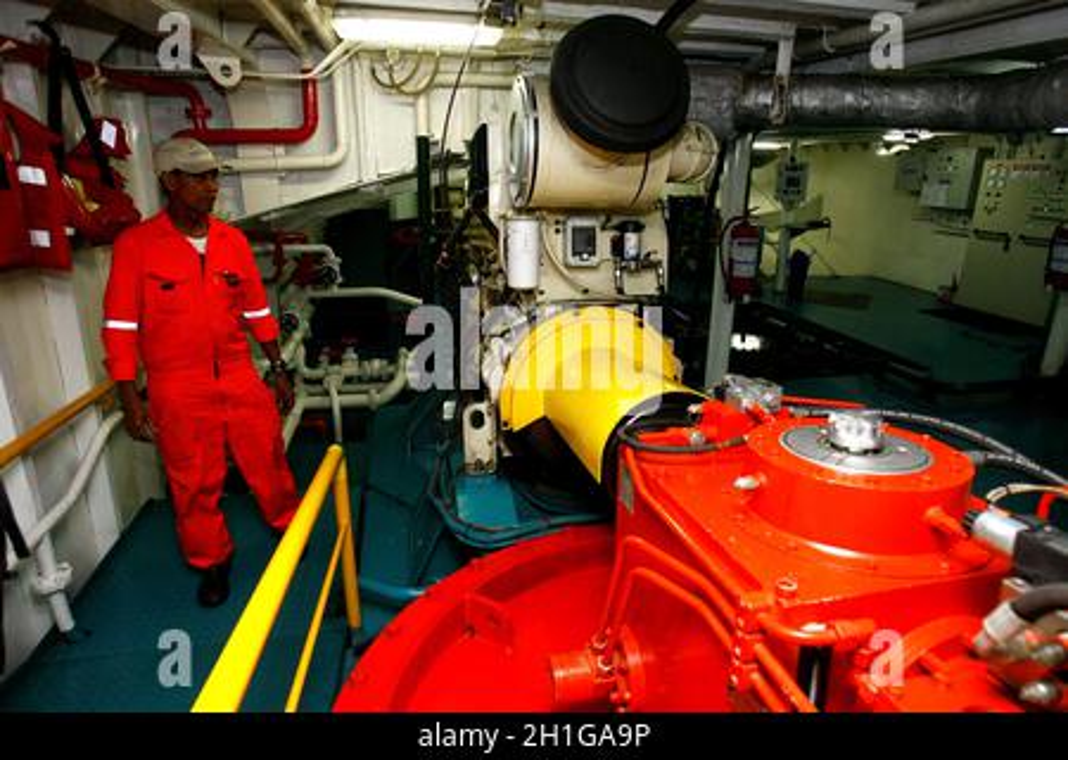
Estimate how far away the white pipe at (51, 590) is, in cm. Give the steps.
Endpoints: (50, 538), (54, 625)
Real span ≈ 34.6 cm
Span in pixels = √((54 − 50)² + (625 − 538)²) = 87 px
Focal length ≈ 610 px
Distance = focal length × real span ÷ span in pixels = 610 × 34.6 ÷ 87 = 242.6 cm
